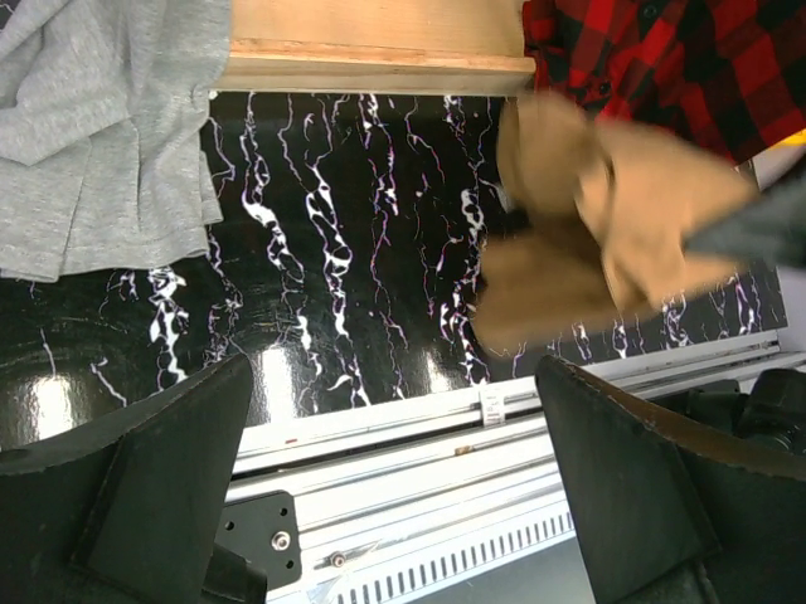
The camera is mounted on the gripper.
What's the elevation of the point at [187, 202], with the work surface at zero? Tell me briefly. Its height is 0.9 inches.
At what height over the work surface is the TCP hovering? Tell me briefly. I'd estimate 10.8 inches.
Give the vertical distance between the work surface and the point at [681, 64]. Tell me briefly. Its height is 4.7 inches.
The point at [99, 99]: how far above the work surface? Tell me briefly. Its height is 2.1 inches.
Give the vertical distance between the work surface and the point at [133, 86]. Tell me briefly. It's 2.9 inches up.
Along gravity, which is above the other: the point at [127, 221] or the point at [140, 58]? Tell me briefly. It's the point at [140, 58].
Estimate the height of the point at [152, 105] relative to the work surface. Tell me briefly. Its height is 0.9 inches.
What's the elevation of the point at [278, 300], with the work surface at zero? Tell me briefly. It's 0.0 inches up.
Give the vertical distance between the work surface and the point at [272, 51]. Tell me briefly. Its height is 2.0 inches.
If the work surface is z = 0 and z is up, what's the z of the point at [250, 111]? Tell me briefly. Its height is 0.0 inches.
